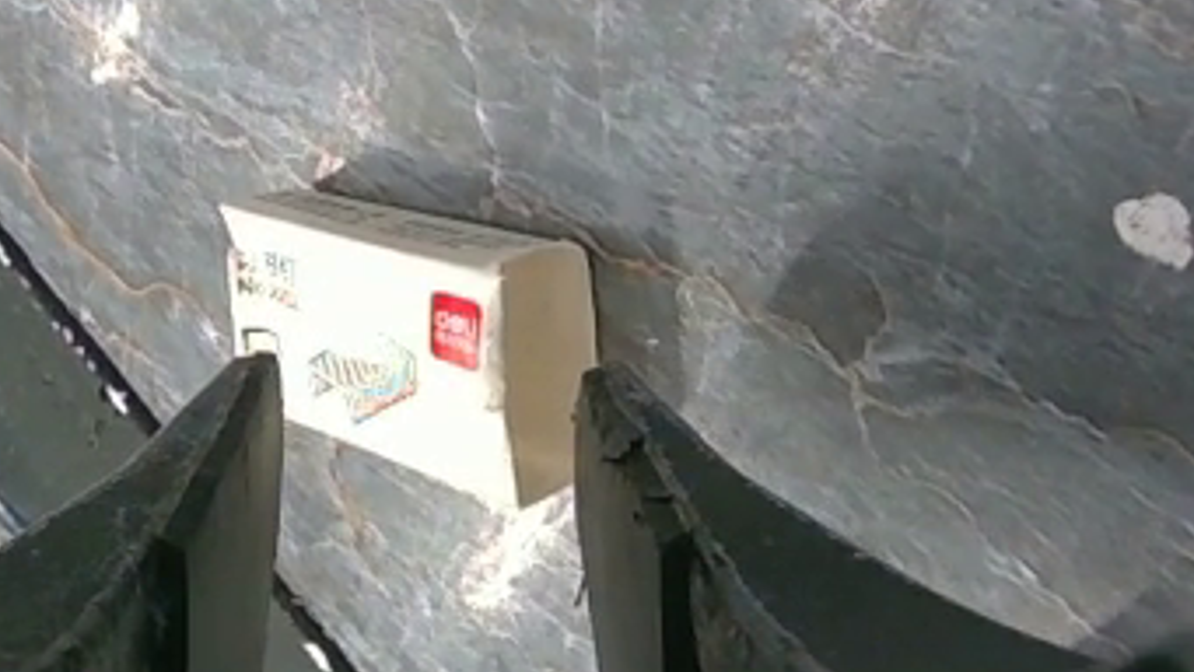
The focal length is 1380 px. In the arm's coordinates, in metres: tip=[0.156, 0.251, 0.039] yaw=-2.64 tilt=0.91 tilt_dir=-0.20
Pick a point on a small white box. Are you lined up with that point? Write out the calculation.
Small white box: at (428, 341)
Going straight down, the gripper lands at: (521, 340)
Offset right in the image ≈ -0.013 m
Offset up in the image ≈ -0.003 m
Image right, in the arm's axes = (cos(yaw), sin(yaw)) = (cos(-2.64), sin(-2.64)) = (-0.877, -0.481)
Image up, in the arm's axes = (-sin(yaw), cos(yaw)) = (0.481, -0.877)
Move = offset right × image right + offset up × image up = -0.013 × (-0.877, -0.481) + (-0.003) × (0.481, -0.877) = (0.010, 0.009) m
Goal = tip + move = (0.156, 0.251) + (0.010, 0.009) = (0.166, 0.260) m
Distance to move = √(0.010² + 0.009²) = 0.013 m
Lined up (within 0.02 m)? 0.013 < 0.02, so yes
